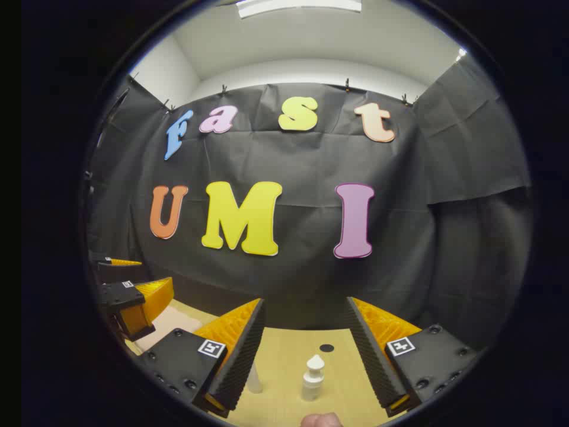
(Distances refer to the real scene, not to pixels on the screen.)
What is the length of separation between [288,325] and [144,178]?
3.596 ft

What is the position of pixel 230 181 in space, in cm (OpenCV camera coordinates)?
(-22.9, -15.5, 79.5)

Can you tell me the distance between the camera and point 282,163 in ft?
2.55

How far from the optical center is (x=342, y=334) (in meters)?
0.63

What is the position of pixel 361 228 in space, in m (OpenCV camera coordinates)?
(0.297, 0.059, 0.706)

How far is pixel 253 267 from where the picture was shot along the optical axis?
0.74 metres

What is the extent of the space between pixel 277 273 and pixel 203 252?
33.6cm

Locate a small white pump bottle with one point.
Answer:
[313, 376]

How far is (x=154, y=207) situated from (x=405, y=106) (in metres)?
1.44

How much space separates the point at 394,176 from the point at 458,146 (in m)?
0.39

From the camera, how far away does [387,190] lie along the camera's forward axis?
72.2 cm

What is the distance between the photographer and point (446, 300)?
1.896ft

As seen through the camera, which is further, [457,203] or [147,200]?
[147,200]

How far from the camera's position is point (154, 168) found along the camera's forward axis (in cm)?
84.2

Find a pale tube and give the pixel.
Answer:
[253,378]

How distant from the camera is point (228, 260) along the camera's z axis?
758mm

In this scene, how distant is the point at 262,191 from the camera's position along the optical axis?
0.77 meters
